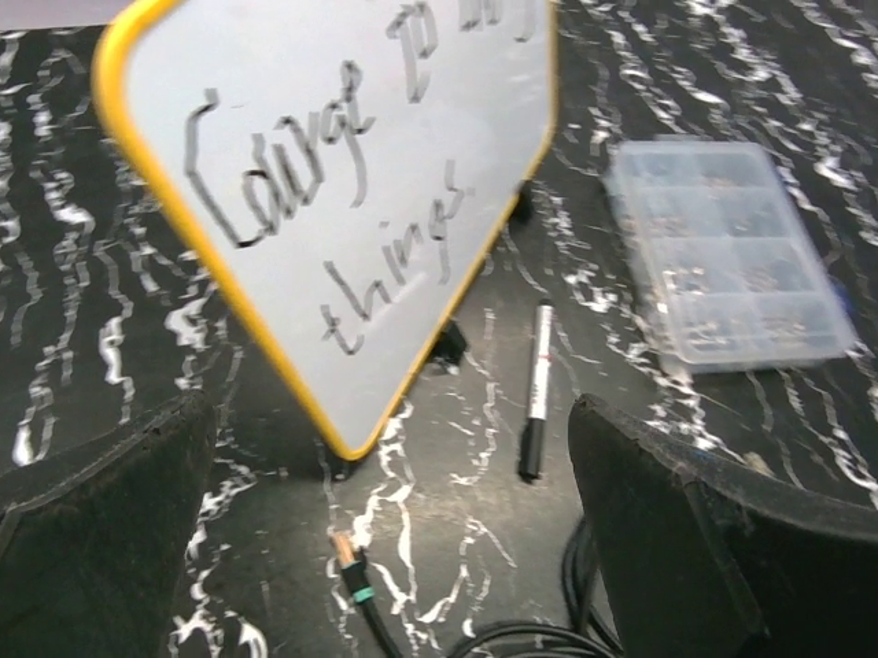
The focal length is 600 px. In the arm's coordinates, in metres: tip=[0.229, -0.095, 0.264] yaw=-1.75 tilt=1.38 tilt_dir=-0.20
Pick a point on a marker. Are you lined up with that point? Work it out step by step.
Marker: pixel (535, 391)
Going straight down, the gripper lands at: (353, 552)
Offset right in the picture ≈ 0.127 m
Offset up in the picture ≈ 0.114 m
Picture right, in the arm's axes = (cos(yaw), sin(yaw)) = (cos(-1.75), sin(-1.75)) = (-0.178, -0.984)
Picture up, in the arm's axes = (-sin(yaw), cos(yaw)) = (0.984, -0.178)
Move = offset right * picture right + offset up * picture up = 0.127 * (-0.178, -0.984) + 0.114 * (0.984, -0.178) = (0.090, -0.145) m
Goal = tip + move = (0.229, -0.095) + (0.090, -0.145) = (0.319, -0.240) m
Distance to move = sqrt(0.090^2 + (-0.145)^2) = 0.171 m
Lined up (within 0.02 m)? 0.171 >= 0.02, so no
